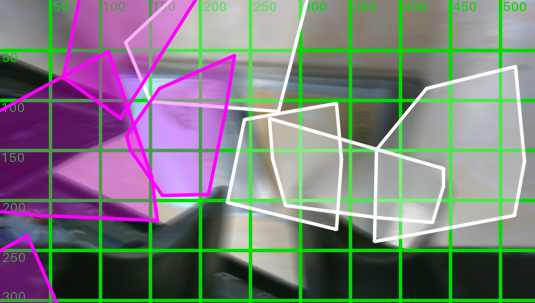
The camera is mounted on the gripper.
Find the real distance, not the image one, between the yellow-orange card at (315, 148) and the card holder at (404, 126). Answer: About 3.9 centimeters, straight-line.
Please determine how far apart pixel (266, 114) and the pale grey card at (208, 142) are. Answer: I get 3.9 centimeters.
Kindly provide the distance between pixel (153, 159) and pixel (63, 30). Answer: Best guess: 9.7 centimeters.
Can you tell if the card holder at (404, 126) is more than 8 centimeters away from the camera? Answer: Yes
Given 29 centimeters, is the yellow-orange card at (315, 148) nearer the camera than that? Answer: Yes
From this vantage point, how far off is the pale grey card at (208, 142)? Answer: The depth is 14.8 centimeters.
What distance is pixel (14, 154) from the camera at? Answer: 13.9 centimeters.
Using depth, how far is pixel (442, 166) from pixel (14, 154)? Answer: Looks like 20.6 centimeters.
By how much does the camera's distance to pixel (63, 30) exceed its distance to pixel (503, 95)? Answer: Roughly 7.7 centimeters farther from the camera.
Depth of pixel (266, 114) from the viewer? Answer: Around 12.8 centimeters.
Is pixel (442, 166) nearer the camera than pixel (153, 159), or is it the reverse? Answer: Pixel (442, 166) is closer to the camera.
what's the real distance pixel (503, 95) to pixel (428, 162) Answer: The distance is about 3.6 centimeters.
